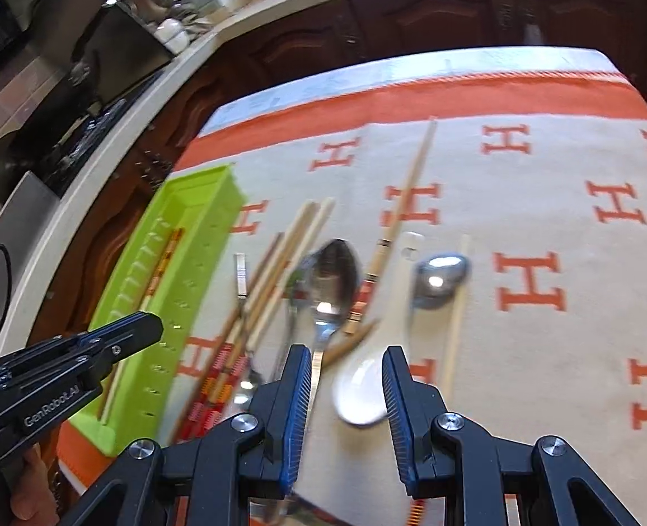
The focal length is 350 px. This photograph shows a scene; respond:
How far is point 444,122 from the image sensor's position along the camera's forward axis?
35.0 cm

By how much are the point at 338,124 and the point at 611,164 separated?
1.085ft

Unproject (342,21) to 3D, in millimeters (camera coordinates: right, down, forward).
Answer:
(37, -614, 717)

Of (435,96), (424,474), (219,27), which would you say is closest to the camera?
(424,474)

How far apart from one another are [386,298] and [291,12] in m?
0.83

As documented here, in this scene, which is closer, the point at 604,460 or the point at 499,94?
the point at 604,460

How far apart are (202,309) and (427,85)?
0.39 m

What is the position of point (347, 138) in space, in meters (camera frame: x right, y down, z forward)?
(0.028, -0.152, 0.400)

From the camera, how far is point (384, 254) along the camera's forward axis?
286 millimetres

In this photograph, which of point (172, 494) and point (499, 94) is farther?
point (499, 94)

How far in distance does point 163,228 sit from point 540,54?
0.60 meters

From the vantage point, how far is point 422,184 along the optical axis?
312 millimetres

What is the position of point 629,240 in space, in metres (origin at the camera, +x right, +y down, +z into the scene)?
(0.243, -0.020, 0.194)

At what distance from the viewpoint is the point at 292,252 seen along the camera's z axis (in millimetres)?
329

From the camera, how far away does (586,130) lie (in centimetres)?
26.5

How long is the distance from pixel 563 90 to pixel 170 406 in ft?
1.86

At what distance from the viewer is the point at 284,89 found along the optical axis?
0.58 m

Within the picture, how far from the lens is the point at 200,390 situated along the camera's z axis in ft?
0.93

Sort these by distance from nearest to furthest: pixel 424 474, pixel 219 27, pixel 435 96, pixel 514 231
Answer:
pixel 424 474 < pixel 514 231 < pixel 435 96 < pixel 219 27

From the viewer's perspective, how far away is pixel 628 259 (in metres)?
0.19

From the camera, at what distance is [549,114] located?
0.30 metres

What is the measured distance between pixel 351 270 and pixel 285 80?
852mm

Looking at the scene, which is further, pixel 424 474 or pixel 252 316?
pixel 252 316
